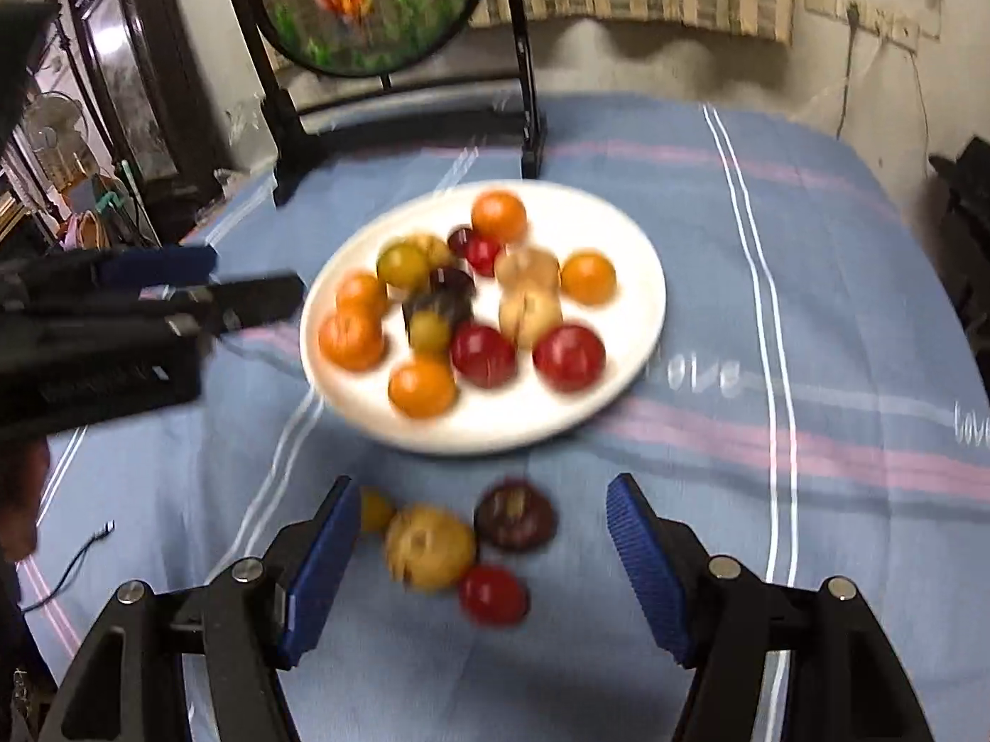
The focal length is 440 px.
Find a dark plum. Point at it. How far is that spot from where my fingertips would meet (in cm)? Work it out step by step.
Where the fingertips would meet: at (490, 490), depth ≈ 12.9 cm
Dark plum: at (515, 515), depth ≈ 20.3 cm
Forward = object depth - fingertip depth = 20.3 - 12.9 = 7.4 cm
Right of the fingertips ≈ 1.3 cm
Down from the fingertips ≈ 3.4 cm
Straight-line distance = √(forward² + right² + down²) = √(7.4² + 1.3² + 3.4²) = 8.2 cm
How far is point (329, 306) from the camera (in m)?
0.317
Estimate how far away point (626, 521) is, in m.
0.101
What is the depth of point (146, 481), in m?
0.267
